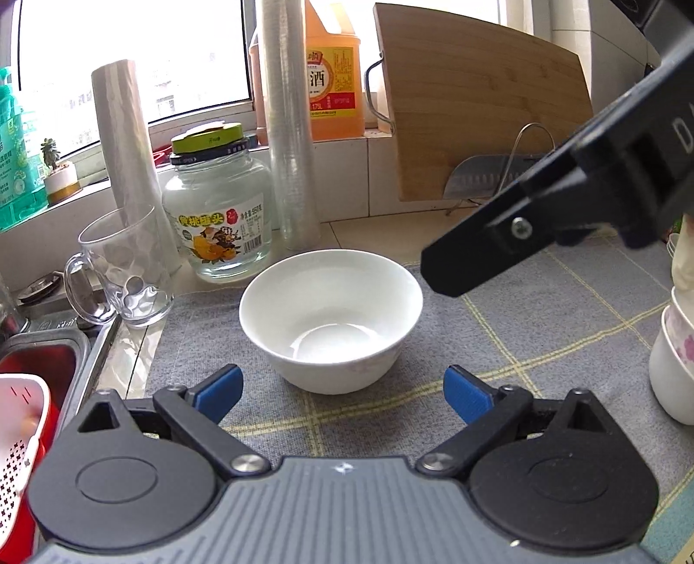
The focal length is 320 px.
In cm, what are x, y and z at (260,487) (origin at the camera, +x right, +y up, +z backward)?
(-1.6, -3.7, -5.1)

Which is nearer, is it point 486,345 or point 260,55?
point 486,345

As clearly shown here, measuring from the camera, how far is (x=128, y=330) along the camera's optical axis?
0.836 feet

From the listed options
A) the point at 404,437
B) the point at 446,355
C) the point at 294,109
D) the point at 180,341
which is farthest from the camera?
the point at 294,109

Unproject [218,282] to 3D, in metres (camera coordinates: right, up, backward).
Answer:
(-0.128, 0.009, -0.313)

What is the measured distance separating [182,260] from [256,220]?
0.123 m

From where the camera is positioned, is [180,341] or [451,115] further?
[451,115]

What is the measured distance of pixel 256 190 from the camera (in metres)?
0.287

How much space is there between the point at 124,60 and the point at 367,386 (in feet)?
1.193

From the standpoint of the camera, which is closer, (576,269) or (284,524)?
(284,524)

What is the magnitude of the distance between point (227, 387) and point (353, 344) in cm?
12.0

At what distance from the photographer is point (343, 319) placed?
24.4 cm

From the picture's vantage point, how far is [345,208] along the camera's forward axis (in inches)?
16.28

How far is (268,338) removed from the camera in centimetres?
19.9

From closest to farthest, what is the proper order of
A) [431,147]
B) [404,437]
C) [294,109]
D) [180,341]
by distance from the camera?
[404,437] → [180,341] → [294,109] → [431,147]

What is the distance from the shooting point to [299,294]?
0.764 feet

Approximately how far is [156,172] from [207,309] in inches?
6.41

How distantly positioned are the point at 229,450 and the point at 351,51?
0.408 meters

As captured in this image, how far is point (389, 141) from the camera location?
37.6 centimetres

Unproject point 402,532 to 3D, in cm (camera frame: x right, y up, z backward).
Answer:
(0.9, -3.8, -4.0)

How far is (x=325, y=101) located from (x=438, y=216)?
0.212 metres

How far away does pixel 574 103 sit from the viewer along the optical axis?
0.327 metres

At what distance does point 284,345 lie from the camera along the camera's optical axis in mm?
218
